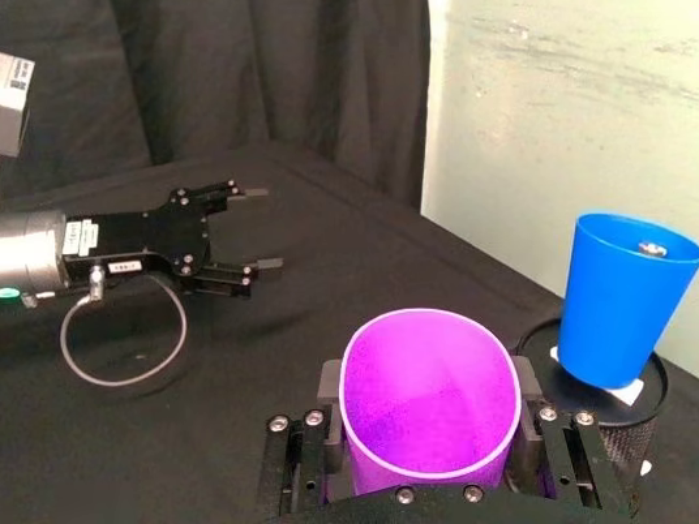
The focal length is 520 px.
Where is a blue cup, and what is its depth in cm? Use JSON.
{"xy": [633, 269], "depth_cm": 24.2}
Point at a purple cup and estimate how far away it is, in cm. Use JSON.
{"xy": [431, 400], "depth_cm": 17.1}
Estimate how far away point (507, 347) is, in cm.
45.1
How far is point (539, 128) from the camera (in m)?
0.83
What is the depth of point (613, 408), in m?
0.27
